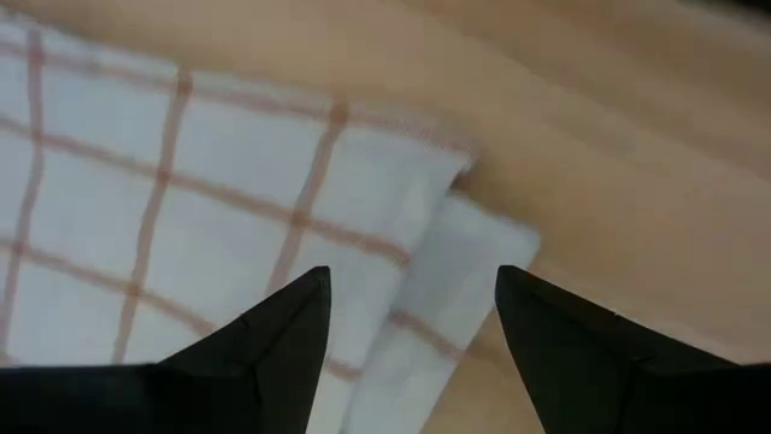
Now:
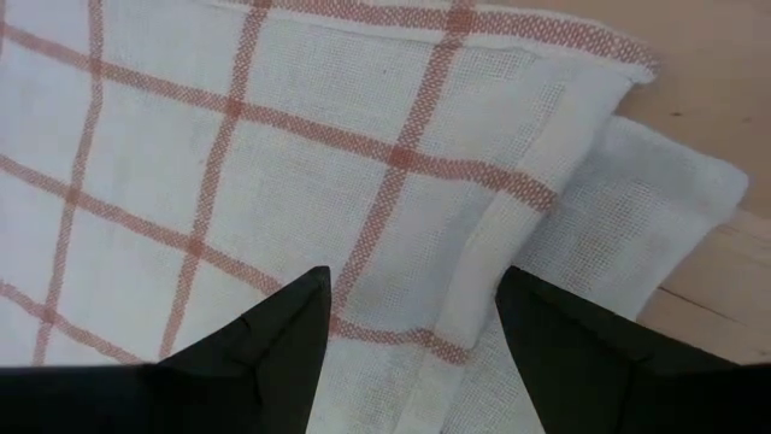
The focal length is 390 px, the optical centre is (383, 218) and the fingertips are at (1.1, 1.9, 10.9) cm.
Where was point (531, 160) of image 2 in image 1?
[395, 226]
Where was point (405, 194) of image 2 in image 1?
[303, 249]
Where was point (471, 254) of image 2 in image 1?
[357, 297]
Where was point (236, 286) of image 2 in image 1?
[172, 324]
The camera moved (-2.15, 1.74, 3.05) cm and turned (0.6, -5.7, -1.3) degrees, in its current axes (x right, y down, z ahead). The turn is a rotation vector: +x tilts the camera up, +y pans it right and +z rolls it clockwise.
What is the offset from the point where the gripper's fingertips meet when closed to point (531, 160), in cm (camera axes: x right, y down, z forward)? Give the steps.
Match in image 1: (395, 226)
Lens distortion: small
Without the rotation = (395, 226) rotated by (-0.6, 5.7, 1.3) degrees = (434, 231)
Disparity in x = 434 - 531 = -97 px
Pixels from centre = 434 - 383 = 51 px
Depth = (focal length · move right - pixels from centre · move ahead) / disparity = (390 · (-2.15) - 51 · 3.05) / (-97) = (-838.5 - 155.55) / (-97) = -994.05 / (-97) = 10.2 cm
Right of the camera = (x - centre x) · depth / focal length = (531 - 383) · 10.2 / 390 = 3.9 cm
Down from the camera = (y - centre y) · depth / focal length = (160 - 218) · 10.2 / 390 = -1.5 cm
Offset = (right, down, depth) - fingertips = (3.9, -1.5, 10.2) - (1.1, 1.9, 10.9) = (2.8, -3.4, -0.7) cm
Between the fingers? no
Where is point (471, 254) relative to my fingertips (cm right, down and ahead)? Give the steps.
Match in image 1: (357, 297)
Lens distortion: small
Without the rotation = (357, 297) rotated by (-0.6, 5.7, 1.3) degrees = (394, 301)
Disparity in x = 394 - 471 = -77 px
Pixels from centre = 394 - 383 = 11 px
Depth = (focal length · move right - pixels from centre · move ahead) / disparity = (390 · (-2.15) - 11 · 3.05) / (-77) = (-838.5 - 33.55) / (-77) = -872.05 / (-77) = 11.3 cm
Right of the camera = (x - centre x) · depth / focal length = (471 - 383) · 11.3 / 390 = 2.5 cm
Down from the camera = (y - centre y) · depth / focal length = (254 - 218) · 11.3 / 390 = 1.0 cm
Offset = (right, down, depth) - fingertips = (2.5, 1.0, 11.3) - (1.1, 1.9, 10.9) = (1.4, -0.9, 0.4) cm
Between the fingers? maybe
